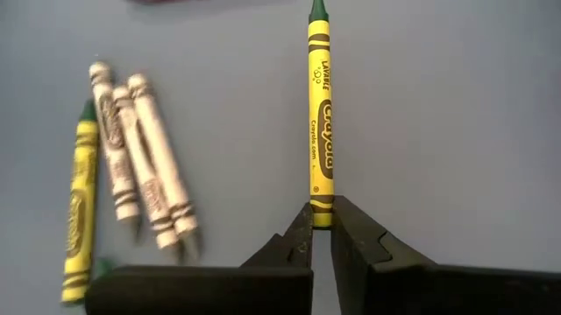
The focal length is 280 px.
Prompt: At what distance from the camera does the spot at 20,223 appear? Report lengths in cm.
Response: 13.4 cm from the camera.

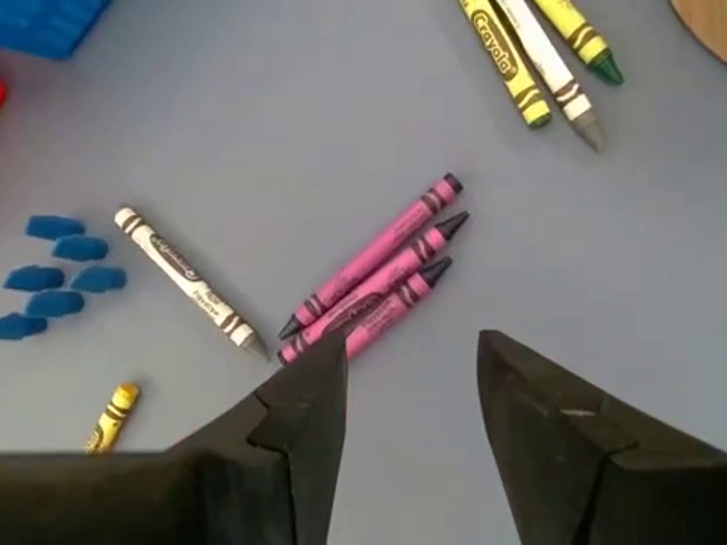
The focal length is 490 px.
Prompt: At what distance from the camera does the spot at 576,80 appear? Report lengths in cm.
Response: 17.0 cm from the camera.

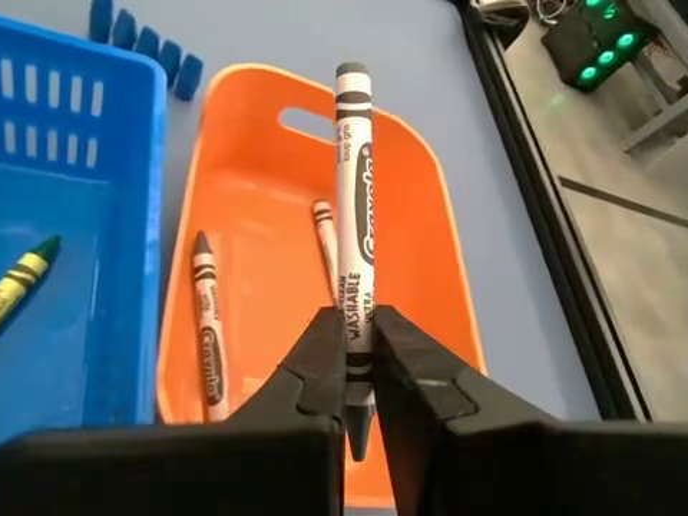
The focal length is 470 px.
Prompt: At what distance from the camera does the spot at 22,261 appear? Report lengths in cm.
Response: 14.9 cm from the camera.

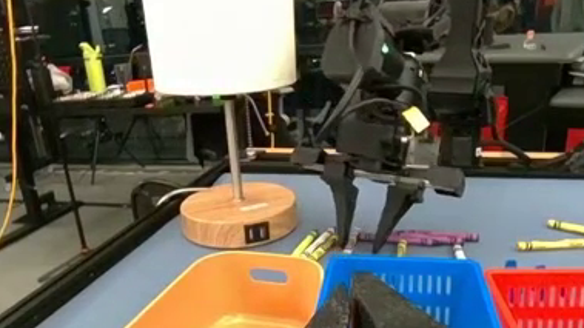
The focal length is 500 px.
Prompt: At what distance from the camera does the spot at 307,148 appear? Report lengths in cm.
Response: 54.2 cm from the camera.

